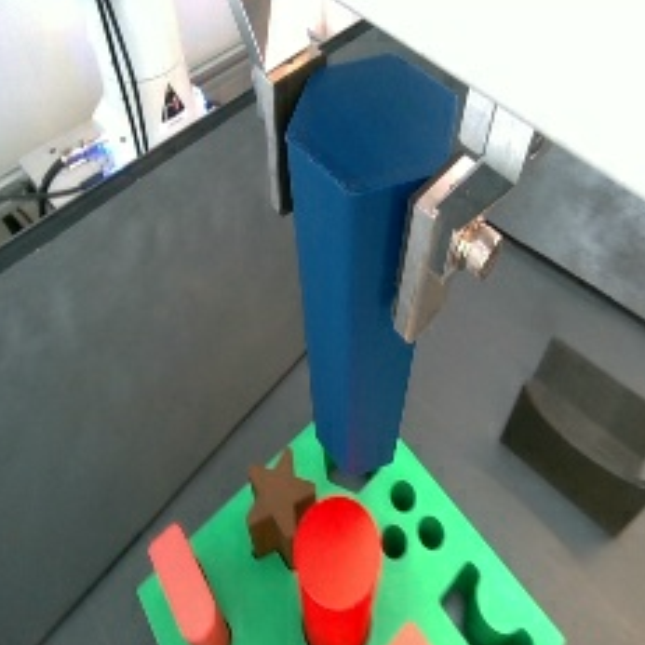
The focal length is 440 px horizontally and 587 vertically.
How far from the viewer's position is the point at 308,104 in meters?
0.13

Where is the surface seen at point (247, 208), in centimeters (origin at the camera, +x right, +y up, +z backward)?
(-8.1, 9.3, -47.4)

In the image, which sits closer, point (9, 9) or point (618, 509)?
point (618, 509)

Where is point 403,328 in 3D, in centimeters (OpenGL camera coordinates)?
(2.6, -0.1, -14.3)

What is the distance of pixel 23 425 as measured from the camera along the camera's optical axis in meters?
0.35

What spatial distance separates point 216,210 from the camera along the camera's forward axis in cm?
45.6

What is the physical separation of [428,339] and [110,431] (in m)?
0.35

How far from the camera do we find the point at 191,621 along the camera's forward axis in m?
0.28

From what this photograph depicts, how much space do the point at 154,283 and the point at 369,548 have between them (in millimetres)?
283

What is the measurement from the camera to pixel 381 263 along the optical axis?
13.8 centimetres

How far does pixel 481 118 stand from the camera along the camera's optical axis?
0.11 meters

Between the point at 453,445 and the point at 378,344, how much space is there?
0.32 m

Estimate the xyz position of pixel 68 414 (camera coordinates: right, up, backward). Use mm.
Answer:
(-218, -59, -373)

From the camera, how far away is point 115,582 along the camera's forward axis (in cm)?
38.5

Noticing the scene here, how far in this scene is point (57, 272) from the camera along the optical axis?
37.2 cm

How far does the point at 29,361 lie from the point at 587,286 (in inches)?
24.34

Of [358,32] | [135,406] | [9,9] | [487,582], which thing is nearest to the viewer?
[487,582]

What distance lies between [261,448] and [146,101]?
370mm

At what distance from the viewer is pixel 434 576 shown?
337 millimetres

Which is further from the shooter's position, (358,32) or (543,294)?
(358,32)

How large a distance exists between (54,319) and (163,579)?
0.20 m

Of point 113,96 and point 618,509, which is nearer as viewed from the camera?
point 618,509

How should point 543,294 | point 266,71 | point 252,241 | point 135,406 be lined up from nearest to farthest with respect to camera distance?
1. point 266,71
2. point 135,406
3. point 252,241
4. point 543,294
